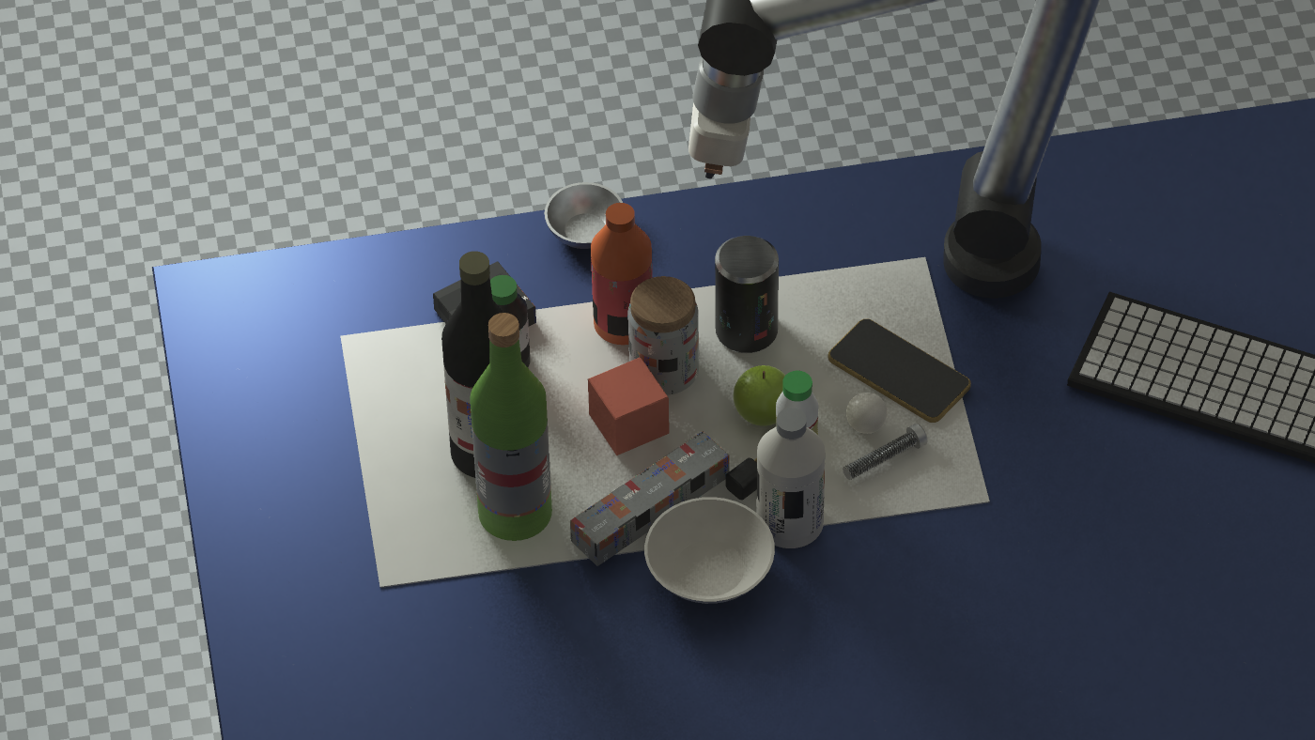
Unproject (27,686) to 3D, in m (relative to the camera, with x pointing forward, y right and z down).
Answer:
(5.544, -0.743, 0.374)

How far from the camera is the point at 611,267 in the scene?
4867 millimetres

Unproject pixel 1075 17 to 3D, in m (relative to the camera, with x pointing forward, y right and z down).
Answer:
(4.674, 0.416, -0.351)

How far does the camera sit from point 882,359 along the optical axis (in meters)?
4.934

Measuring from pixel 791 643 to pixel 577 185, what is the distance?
2.061ft

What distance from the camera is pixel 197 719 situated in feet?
18.079

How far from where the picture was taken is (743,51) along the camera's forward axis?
4787 mm

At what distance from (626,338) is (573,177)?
1.105 m

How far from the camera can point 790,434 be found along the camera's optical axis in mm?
4675

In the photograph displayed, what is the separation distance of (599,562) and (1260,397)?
28.14 inches

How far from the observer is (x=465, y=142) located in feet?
19.935

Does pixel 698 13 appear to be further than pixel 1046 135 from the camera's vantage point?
Yes

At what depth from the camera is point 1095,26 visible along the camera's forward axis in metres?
6.189

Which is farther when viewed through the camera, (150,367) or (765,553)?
(150,367)

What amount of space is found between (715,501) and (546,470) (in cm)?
17.9

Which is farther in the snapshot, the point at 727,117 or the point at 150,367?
the point at 150,367

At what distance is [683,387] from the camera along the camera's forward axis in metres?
4.910
